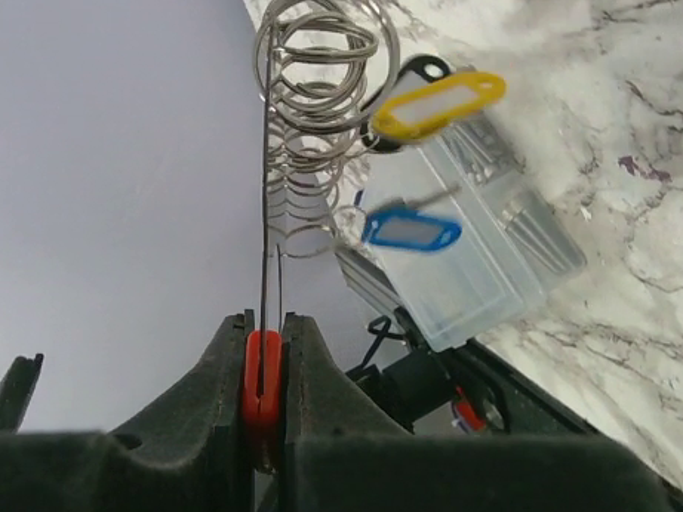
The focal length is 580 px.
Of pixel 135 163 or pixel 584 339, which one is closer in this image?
pixel 584 339

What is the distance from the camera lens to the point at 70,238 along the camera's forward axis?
2.355 feet

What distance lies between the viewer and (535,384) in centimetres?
45.3

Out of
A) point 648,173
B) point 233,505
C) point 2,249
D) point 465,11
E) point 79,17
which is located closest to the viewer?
point 233,505

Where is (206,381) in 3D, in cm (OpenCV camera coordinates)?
(-2.2, 2.1, 9.5)

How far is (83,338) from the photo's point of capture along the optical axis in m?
0.763

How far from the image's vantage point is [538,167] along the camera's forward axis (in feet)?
1.024

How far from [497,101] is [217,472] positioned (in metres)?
0.287

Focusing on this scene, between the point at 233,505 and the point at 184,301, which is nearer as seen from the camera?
the point at 233,505

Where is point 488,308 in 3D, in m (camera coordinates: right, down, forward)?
(0.086, 0.031, 0.349)

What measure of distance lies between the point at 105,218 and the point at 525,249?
578 mm

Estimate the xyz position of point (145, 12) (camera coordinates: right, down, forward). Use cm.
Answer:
(-23.3, -29.1, 67.1)

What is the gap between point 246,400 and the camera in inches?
3.66

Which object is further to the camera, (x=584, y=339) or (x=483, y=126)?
(x=584, y=339)

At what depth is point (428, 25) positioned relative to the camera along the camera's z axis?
33.7 centimetres

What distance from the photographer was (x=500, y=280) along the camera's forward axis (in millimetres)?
321

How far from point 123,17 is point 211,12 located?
10.4 cm

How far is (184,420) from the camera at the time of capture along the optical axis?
0.078 metres

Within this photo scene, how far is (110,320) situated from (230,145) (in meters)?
0.287

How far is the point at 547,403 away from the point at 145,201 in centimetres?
53.2

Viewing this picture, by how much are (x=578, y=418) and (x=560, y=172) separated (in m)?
0.201

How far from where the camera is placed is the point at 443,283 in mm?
396

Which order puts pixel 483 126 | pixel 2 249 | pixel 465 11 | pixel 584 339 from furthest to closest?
pixel 2 249 > pixel 584 339 > pixel 483 126 > pixel 465 11
